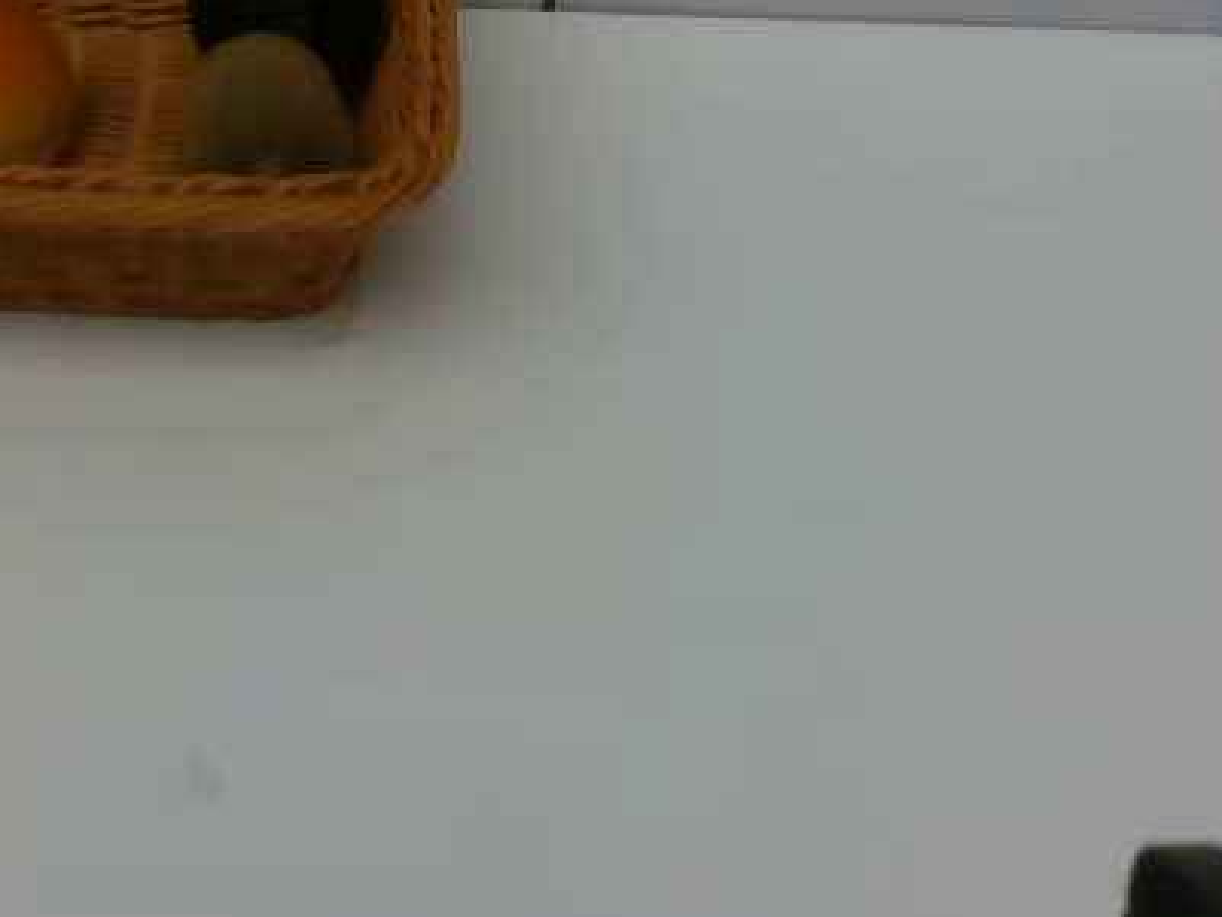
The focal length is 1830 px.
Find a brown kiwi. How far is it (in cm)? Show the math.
Location: (266, 111)
Opposite edges: (190, 105), (345, 105)
Size in the image = 345 - 190 = 155 px
Real size ≈ 4.1 cm
Depth = focal length * real size / size in the image = 1830 * 4.1 / 155 = 48.4 cm
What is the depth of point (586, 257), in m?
0.533
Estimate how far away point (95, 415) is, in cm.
48.4
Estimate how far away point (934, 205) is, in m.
0.552
